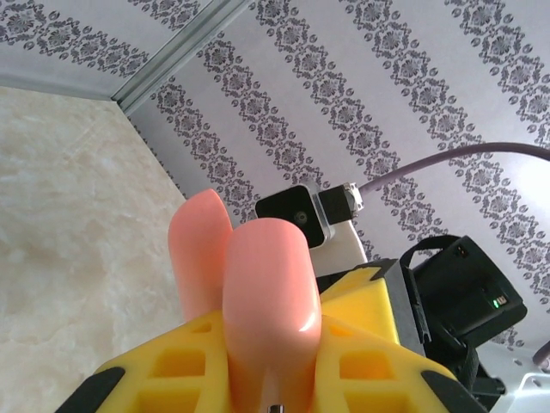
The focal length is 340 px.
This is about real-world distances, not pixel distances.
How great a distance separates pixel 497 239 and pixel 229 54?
0.620m

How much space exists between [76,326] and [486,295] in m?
0.352

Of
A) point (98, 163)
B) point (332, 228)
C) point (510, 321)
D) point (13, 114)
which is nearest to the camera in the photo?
point (332, 228)

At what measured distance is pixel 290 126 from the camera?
66.2 cm

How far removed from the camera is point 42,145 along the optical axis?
1.387 ft

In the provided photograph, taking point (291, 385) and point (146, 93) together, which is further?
point (146, 93)

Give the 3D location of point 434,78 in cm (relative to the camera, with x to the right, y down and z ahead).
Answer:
(29.3, -23.1, 59.4)

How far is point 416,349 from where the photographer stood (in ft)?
0.455

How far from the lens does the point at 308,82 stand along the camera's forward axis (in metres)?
0.638

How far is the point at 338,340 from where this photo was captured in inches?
2.83

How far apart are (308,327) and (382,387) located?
17 millimetres

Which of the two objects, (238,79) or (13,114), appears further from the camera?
(238,79)

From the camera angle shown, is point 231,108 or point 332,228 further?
point 231,108

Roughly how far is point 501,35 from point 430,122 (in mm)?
172

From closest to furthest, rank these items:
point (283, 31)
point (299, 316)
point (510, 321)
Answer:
point (299, 316) < point (510, 321) < point (283, 31)

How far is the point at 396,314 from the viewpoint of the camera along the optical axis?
0.431 ft

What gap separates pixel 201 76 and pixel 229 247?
2.195 ft

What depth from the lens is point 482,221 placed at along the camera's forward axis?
2.055ft

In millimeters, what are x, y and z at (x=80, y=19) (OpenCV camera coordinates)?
(-262, -263, 463)

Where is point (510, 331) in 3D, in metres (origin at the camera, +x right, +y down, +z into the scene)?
(0.476, 0.241, 0.658)

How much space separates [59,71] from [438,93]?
634mm

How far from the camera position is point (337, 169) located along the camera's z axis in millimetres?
661

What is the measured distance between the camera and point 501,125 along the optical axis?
587mm
